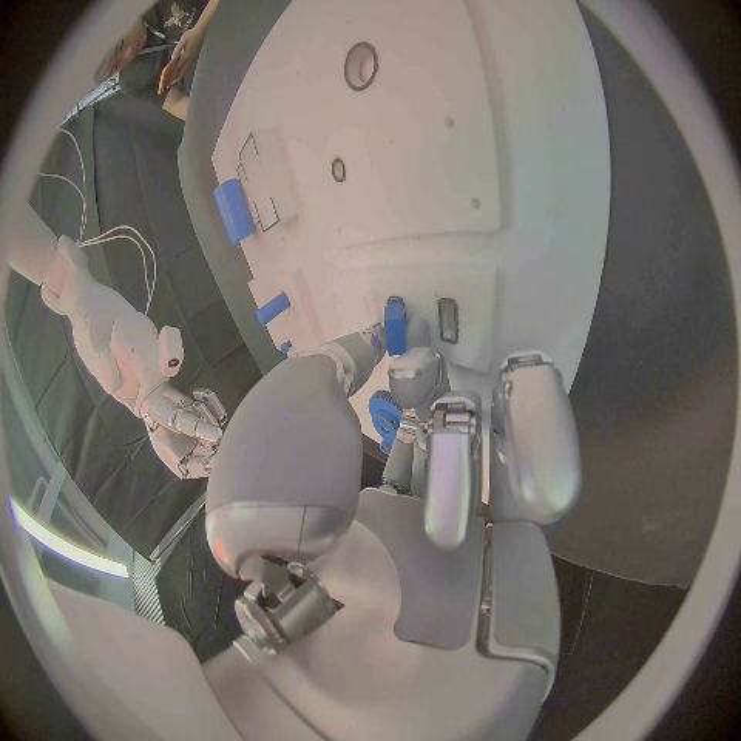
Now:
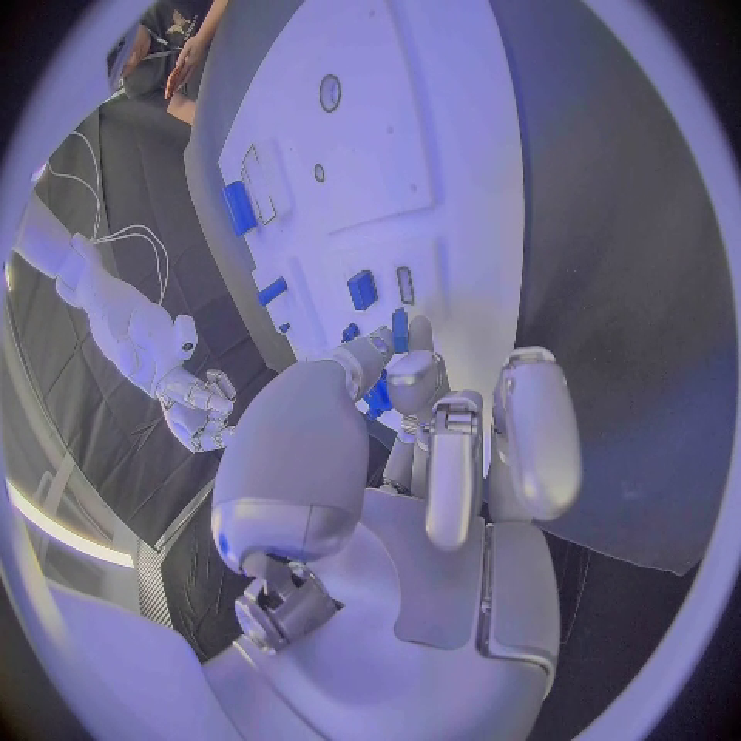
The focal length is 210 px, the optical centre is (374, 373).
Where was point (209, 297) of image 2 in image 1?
[203, 303]
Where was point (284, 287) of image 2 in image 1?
[287, 305]
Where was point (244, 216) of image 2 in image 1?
[240, 221]
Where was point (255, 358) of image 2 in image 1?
[251, 369]
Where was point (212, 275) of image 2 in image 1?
[206, 280]
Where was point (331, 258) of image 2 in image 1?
[347, 276]
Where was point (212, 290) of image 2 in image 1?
[206, 296]
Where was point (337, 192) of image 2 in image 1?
[362, 196]
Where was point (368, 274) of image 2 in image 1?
[397, 301]
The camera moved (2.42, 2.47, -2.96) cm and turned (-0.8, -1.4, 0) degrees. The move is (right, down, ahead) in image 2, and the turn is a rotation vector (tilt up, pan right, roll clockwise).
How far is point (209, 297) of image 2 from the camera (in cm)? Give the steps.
Match in image 1: (203, 303)
Lens distortion: too large to triangulate
Estimated depth ≈ 91.0 cm
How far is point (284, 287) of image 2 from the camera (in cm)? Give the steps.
Match in image 1: (287, 305)
Lens distortion: too large to triangulate
Estimated depth ≈ 25.7 cm
